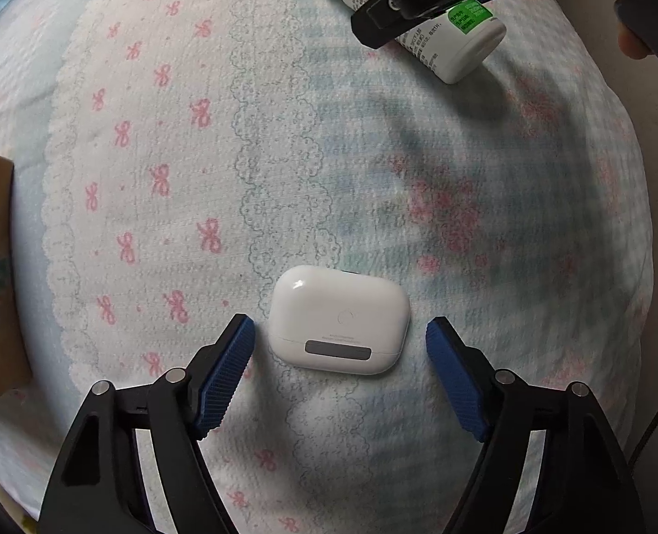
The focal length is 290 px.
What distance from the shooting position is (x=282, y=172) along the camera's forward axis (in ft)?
0.391

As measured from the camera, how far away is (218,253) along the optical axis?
12.0cm

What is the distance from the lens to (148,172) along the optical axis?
0.372ft

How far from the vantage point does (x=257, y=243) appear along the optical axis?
0.121 metres

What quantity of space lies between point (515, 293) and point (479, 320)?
2.6 cm

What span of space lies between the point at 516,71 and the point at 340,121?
0.129 metres

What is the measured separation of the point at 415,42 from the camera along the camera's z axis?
10.0cm

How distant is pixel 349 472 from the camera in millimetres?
127

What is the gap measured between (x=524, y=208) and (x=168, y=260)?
183 millimetres

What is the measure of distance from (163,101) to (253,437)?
0.591 feet

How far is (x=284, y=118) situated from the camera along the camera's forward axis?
0.385ft

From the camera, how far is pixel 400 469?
128 mm

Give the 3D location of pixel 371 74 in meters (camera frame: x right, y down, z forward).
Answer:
(0.021, -0.096, 0.118)

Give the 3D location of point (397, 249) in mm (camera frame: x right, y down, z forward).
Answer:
(31, -8, 124)

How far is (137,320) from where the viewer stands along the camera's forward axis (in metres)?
0.118

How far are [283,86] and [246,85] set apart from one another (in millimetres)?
19

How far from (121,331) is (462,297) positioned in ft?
0.575

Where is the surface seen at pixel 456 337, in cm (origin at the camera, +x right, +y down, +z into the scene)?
(4.8, 2.8, 9.9)
